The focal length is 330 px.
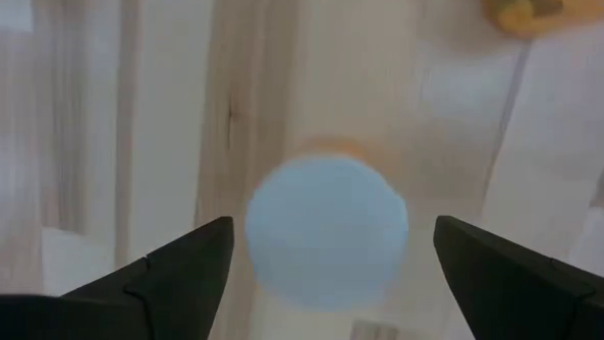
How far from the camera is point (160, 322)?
0.06 m

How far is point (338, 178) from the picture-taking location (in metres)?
0.09

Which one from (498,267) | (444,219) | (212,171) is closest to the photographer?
(498,267)

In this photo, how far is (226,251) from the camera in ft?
0.33

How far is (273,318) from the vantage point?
17.7 cm

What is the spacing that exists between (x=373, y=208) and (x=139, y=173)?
13.0 centimetres

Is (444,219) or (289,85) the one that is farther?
(289,85)

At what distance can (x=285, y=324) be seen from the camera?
0.18 m

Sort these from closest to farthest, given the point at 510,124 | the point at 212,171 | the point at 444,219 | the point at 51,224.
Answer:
1. the point at 444,219
2. the point at 510,124
3. the point at 212,171
4. the point at 51,224

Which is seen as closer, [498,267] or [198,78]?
[498,267]

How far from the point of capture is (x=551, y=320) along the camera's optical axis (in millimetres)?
61

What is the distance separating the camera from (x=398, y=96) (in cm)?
14.3

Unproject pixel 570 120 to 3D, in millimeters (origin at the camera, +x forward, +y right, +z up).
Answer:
(136, 112, 21)

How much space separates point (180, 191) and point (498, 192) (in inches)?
5.93

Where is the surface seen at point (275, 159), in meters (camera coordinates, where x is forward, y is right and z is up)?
(0.157, -0.013, 0.005)

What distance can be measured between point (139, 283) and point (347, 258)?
2.04 inches

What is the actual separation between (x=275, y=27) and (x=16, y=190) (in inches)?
6.55

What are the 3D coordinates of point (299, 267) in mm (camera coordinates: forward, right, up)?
(93, -1, -27)

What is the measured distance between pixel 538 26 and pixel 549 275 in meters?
0.10

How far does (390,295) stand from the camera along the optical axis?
165 mm

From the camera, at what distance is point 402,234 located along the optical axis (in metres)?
0.09

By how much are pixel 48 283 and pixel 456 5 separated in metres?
0.26
